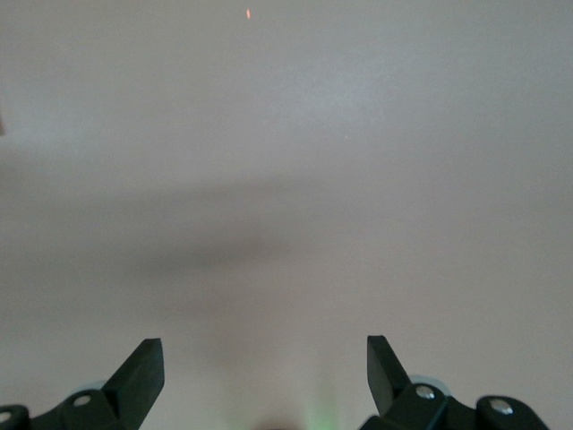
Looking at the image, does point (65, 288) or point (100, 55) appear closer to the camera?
point (100, 55)

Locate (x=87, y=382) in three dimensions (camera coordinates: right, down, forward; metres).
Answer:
(-0.382, 0.314, 0.651)

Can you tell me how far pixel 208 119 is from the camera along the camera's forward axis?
53.6cm

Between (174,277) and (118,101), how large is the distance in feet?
0.976

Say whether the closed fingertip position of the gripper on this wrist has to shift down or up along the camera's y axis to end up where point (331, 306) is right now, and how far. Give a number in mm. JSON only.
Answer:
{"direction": "down", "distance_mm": 99}

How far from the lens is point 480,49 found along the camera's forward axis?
1.669ft

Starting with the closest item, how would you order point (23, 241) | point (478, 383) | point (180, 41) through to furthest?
point (180, 41) → point (23, 241) → point (478, 383)

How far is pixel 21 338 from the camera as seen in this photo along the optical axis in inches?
24.78

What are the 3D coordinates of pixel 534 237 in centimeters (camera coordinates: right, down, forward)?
(41.3, 3.6, 57.6)

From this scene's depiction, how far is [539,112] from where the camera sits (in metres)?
0.529

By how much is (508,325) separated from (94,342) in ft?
2.470

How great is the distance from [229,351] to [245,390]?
8.8 cm

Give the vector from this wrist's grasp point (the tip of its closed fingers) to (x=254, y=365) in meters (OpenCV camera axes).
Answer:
(-0.052, 0.216, 0.476)

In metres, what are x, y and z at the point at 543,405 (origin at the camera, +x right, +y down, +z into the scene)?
(0.483, 0.359, 0.654)

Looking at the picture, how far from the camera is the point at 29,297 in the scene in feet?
2.003

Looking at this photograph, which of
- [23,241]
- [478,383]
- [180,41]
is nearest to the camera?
[180,41]

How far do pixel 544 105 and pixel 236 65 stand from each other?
47.4 centimetres

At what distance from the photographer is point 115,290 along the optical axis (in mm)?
606

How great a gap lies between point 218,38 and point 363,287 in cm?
46.0

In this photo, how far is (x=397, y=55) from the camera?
0.512 meters

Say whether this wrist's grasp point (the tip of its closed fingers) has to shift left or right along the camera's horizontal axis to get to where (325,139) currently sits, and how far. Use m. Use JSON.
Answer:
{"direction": "right", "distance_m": 0.068}

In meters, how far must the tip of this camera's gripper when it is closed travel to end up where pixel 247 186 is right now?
0.415

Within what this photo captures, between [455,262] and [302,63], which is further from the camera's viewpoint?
[455,262]

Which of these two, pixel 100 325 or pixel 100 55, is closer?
pixel 100 55

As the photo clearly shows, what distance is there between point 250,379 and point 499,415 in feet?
2.047

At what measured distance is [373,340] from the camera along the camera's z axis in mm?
153

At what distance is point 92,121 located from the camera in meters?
0.538
